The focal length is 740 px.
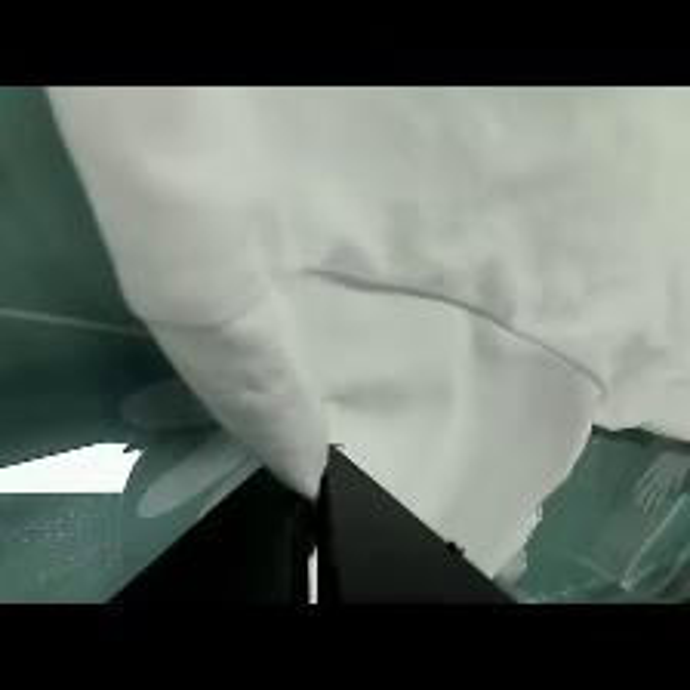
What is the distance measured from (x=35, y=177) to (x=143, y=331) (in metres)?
0.04

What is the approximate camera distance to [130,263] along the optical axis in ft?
0.46

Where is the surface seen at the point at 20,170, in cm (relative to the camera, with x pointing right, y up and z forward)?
(-4.9, 3.0, 12.1)

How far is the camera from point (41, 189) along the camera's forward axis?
12.4 cm

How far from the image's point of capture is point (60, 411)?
14.6 cm

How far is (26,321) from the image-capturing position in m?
0.13

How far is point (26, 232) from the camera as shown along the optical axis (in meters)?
0.13

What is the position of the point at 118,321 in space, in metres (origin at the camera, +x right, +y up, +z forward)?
(-0.040, 0.007, 0.145)

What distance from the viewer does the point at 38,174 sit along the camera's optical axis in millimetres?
123

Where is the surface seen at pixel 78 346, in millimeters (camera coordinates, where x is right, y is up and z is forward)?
(-47, 2, 142)

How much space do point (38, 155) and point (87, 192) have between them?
0.01 m

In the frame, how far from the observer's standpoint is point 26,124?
0.12 metres

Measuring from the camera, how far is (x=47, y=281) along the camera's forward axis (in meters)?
0.13

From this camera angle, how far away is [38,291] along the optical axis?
13.2cm
